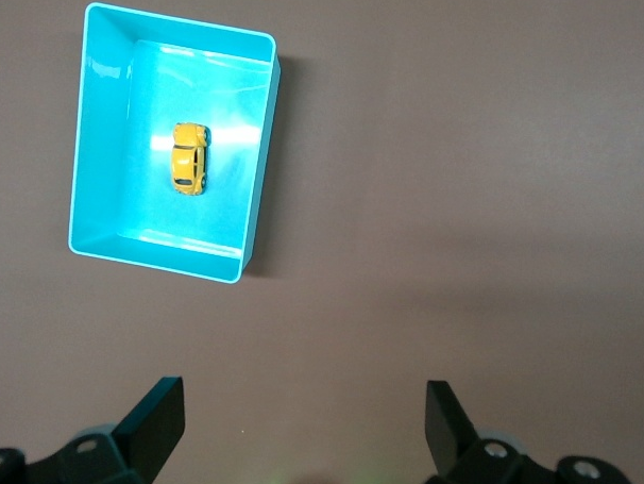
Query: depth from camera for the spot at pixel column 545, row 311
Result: That's 0.639 m.
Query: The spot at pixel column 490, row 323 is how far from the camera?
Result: Looks like 0.648 m.
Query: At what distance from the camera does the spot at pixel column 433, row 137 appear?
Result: Estimated at 0.609 m.
